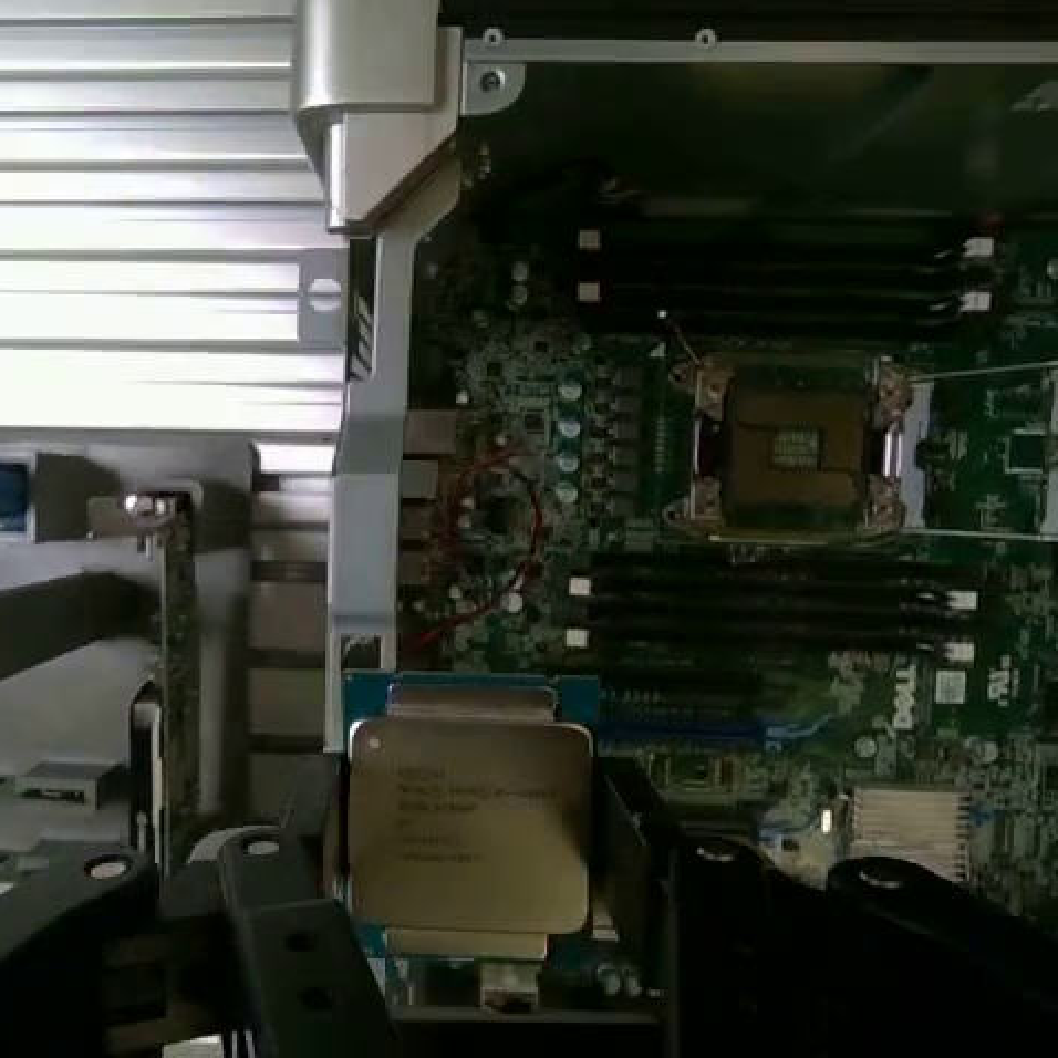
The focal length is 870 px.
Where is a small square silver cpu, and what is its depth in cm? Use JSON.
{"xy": [470, 813], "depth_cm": 13.5}
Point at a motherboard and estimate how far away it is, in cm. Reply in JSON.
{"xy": [769, 481], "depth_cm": 35.6}
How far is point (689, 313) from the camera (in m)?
0.356
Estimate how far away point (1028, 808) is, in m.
0.358
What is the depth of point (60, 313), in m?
0.388
